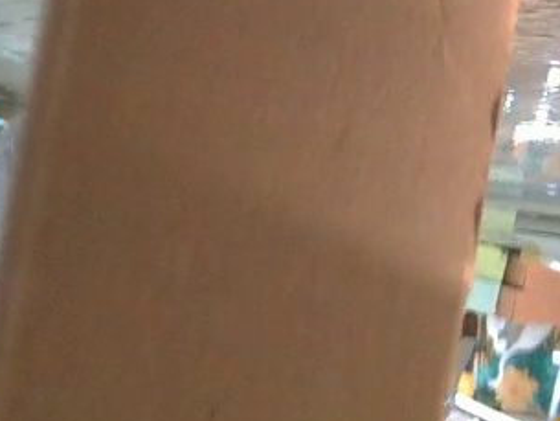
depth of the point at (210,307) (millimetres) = 61
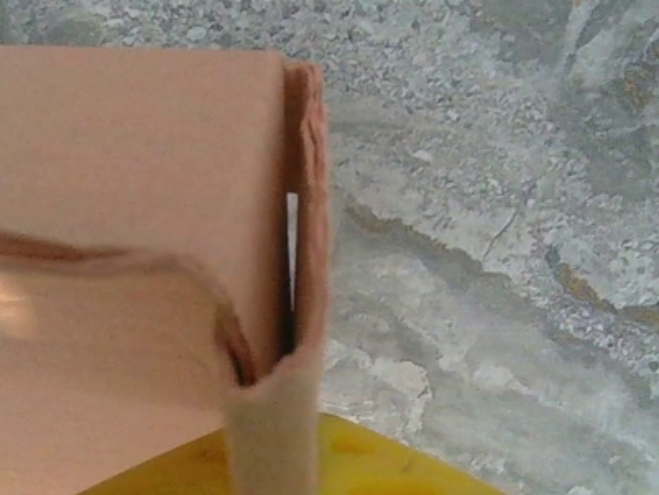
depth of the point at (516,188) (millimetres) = 128
